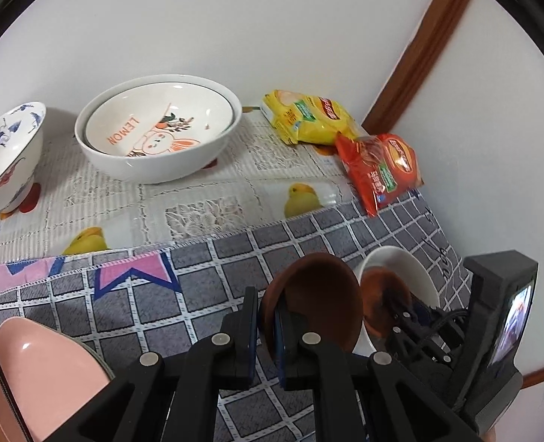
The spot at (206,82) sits 273 millimetres from the camera.
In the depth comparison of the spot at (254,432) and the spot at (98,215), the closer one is the spot at (254,432).
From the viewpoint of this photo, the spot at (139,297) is 164 millimetres away.
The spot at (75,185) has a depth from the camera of 198 millimetres.
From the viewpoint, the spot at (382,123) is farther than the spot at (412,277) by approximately 325 millimetres.
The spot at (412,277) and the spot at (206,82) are 359 millimetres apart.
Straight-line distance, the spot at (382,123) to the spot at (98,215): 651 millimetres.
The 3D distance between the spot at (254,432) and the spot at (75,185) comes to 314 millimetres.
